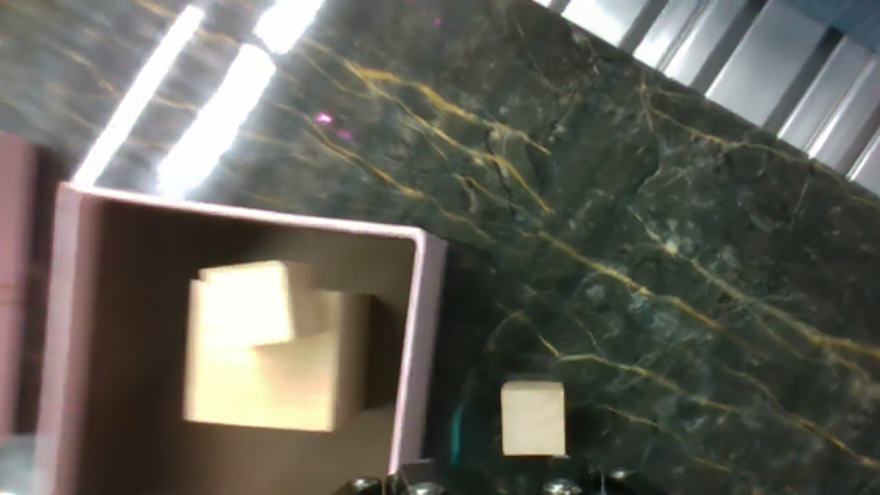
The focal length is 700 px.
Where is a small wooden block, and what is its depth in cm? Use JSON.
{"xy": [530, 398], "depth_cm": 31.4}
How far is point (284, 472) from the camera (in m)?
0.355
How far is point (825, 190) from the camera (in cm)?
34.4
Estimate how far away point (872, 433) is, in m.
0.344
